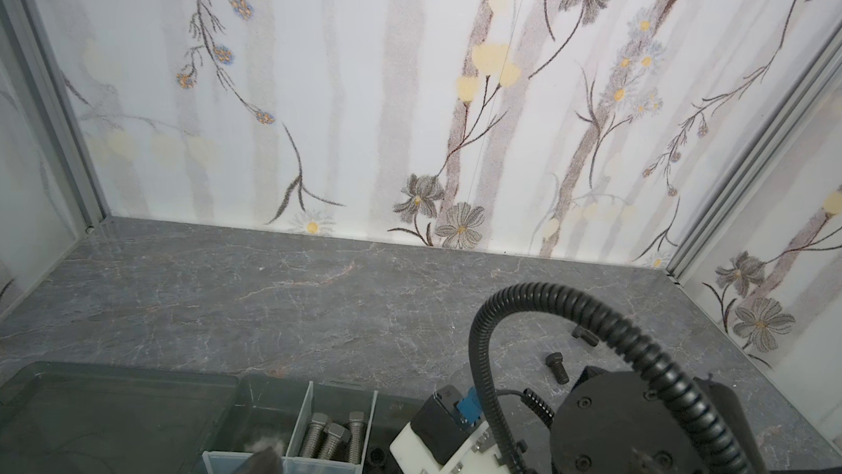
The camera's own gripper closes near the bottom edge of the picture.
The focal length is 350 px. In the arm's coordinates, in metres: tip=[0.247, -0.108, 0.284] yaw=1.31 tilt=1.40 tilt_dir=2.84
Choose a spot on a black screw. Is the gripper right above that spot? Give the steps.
Black screw: pixel (555, 360)
Where the gripper would land: below the picture
Offset right in the picture ~ 0.233 m
Offset up in the picture ~ 0.287 m
Picture right, in the arm's axes = (cos(yaw), sin(yaw)) = (cos(1.31), sin(1.31)) = (0.258, 0.966)
Picture up, in the arm's axes = (-sin(yaw), cos(yaw)) = (-0.966, 0.258)
Move = offset right * picture right + offset up * picture up = 0.233 * (0.258, 0.966) + 0.287 * (-0.966, 0.258) = (-0.217, 0.299) m
Goal = tip + move = (0.247, -0.108) + (-0.217, 0.299) = (0.030, 0.191) m
Length of the move = sqrt((-0.217)**2 + 0.299**2) = 0.369 m
Lined up (within 0.02 m)? 0.369 >= 0.02, so no
